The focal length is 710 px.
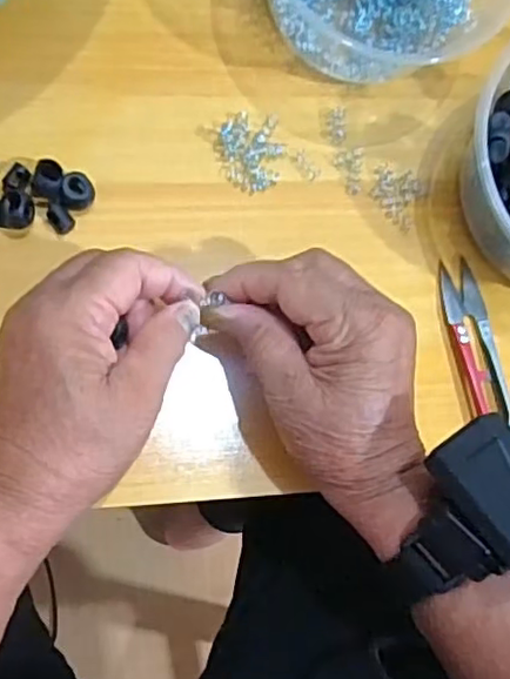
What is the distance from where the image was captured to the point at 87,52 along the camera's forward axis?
39.2 centimetres

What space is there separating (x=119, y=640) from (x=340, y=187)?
23.50 inches

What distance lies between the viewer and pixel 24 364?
0.934 ft

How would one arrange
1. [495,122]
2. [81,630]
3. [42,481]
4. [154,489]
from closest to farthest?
[42,481] < [154,489] < [495,122] < [81,630]

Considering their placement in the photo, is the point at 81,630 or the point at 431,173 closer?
the point at 431,173

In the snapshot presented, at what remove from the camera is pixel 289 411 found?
0.317 metres

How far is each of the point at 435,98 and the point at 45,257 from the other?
232 mm

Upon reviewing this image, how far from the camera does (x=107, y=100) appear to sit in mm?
388

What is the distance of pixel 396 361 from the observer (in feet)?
1.026

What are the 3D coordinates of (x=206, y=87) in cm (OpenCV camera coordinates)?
(-2.7, -12.7, 40.1)

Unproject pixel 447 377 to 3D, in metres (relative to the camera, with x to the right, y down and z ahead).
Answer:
(0.103, 0.023, 0.394)

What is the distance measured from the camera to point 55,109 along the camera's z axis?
1.246 feet

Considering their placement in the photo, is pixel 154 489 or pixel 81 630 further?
pixel 81 630

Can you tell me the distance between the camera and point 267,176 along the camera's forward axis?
394 mm

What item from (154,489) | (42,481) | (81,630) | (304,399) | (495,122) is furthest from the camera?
(81,630)

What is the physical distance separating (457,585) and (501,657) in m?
0.033

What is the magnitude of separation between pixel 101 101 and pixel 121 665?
62.5 centimetres

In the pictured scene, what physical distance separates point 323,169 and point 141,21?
0.121 meters

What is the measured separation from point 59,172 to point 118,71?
6.9cm

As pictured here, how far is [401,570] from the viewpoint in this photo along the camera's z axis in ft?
1.137

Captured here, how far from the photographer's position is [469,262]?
1.343 ft

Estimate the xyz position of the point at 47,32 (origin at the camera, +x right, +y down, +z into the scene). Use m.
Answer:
(-0.107, -0.152, 0.391)

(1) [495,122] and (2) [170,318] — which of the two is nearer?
(2) [170,318]
